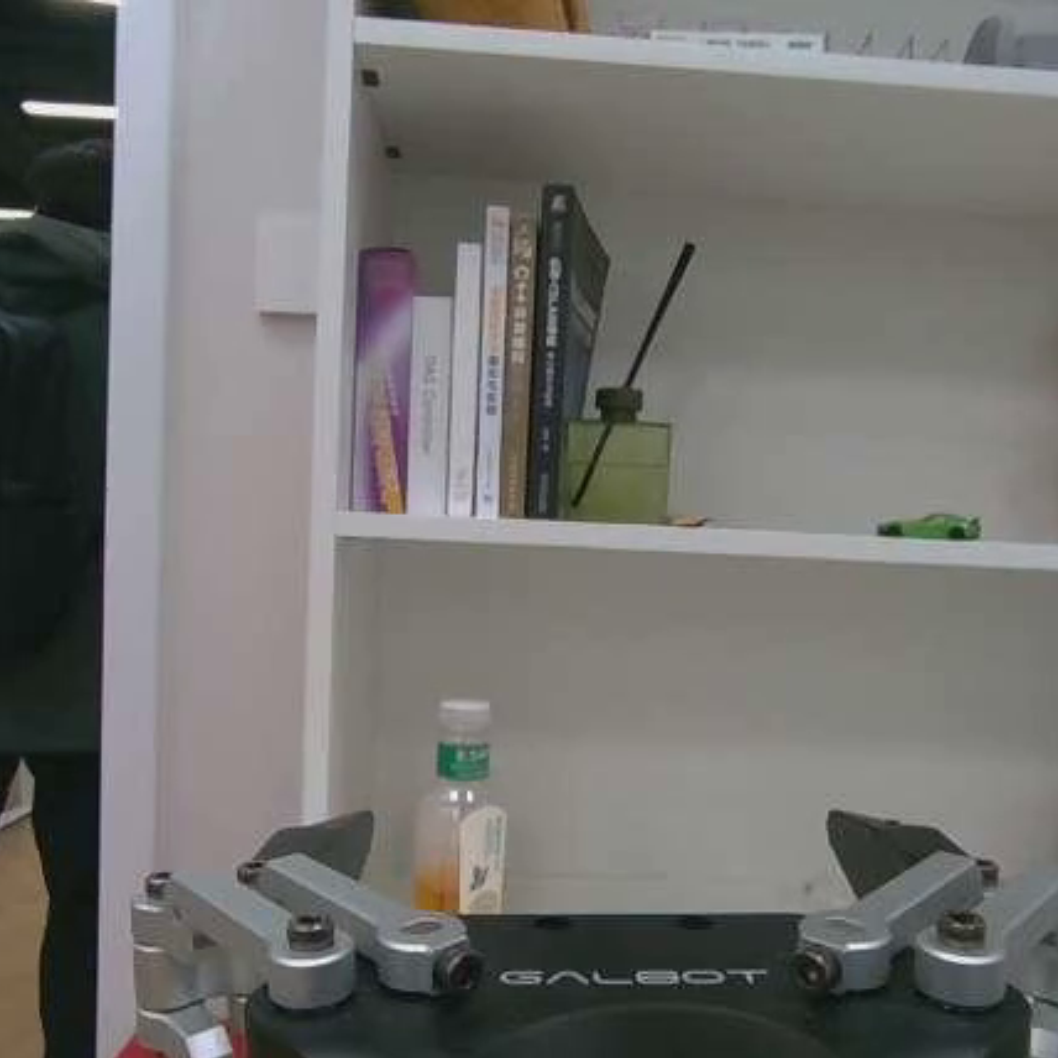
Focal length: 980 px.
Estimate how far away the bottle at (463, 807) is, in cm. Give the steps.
Physical size ≈ 6.1 cm
Edges: (418, 807), (498, 807)
Size in the image = 498 − 418 = 80 px
Distance from the camera = focal length × physical size ÷ size in the image = 980 × 6.1 ÷ 80 = 74.7 cm
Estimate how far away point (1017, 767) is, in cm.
98.2
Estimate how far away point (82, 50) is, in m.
5.271
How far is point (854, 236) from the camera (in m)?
0.935
